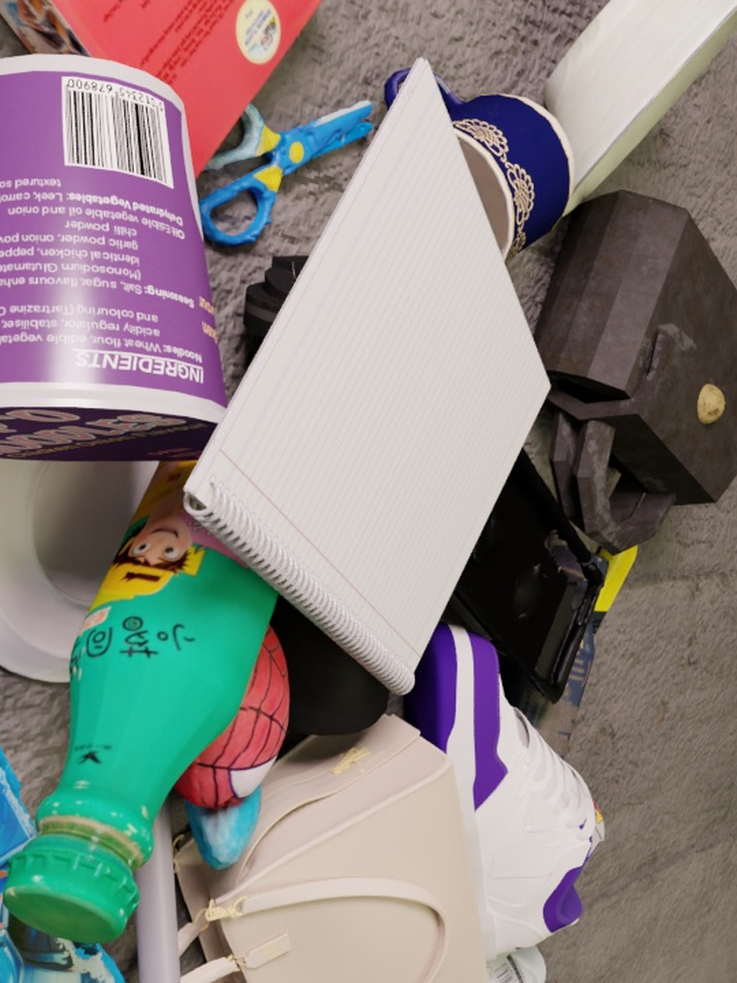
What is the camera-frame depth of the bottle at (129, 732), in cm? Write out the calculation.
Opposite edges: (189, 462), (35, 927)
Actual span parallel to the image plane ≈ 18.8 cm
Span in the image = sqrt((189 - 35)^2 + (927 - 462)^2) = 490 px
Focal length ≈ 1250 px
Distance from the camera = focal length * actual span / span in the image = 1250 * 18.8 / 490 = 48.0 cm
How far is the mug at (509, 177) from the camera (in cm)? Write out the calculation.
Opposite edges: (437, 77), (507, 259)
Actual span parallel to the image plane ≈ 10.1 cm
Span in the image = sqrt((507 - 437)^2 + (259 - 77)^2) = 195 px
Distance from the camera = focal length * actual span / span in the image = 1250 * 10.1 / 195 = 64.7 cm
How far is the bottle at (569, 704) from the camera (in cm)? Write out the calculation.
Opposite edges: (601, 551), (544, 738)
Actual span parallel to the image plane ≈ 13.1 cm
Span in the image = sqrt((601 - 544)^2 + (738 - 551)^2) = 195 px
Distance from the camera = focal length * actual span / span in the image = 1250 * 13.1 / 195 = 84.0 cm
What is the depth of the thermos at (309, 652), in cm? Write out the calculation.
Opposite edges: (288, 254), (340, 735)
Actual span parallel to the image plane ≈ 23.3 cm
Span in the image = sqrt((340 - 288)^2 + (735 - 254)^2) = 484 px
Distance from the camera = focal length * actual span / span in the image = 1250 * 23.3 / 484 = 60.2 cm
